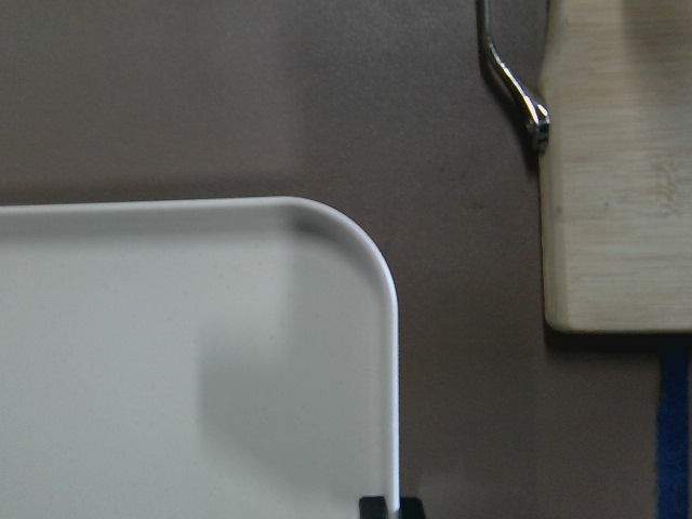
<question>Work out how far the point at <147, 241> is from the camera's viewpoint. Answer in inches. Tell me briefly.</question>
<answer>Roughly 7.1 inches from the viewpoint.</answer>
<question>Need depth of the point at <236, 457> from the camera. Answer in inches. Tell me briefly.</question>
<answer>Approximately 6.9 inches.</answer>
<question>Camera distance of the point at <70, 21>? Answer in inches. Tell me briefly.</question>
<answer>7.3 inches or so.</answer>
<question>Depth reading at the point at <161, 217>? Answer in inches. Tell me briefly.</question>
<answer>It's about 7.0 inches away.</answer>
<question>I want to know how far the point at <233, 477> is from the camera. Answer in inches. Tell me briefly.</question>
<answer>Somewhere near 6.9 inches.</answer>
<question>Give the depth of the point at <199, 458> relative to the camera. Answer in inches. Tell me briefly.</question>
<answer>I'd say 6.9 inches.</answer>
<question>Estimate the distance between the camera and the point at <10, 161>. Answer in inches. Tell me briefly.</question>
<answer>About 7.4 inches from the camera.</answer>
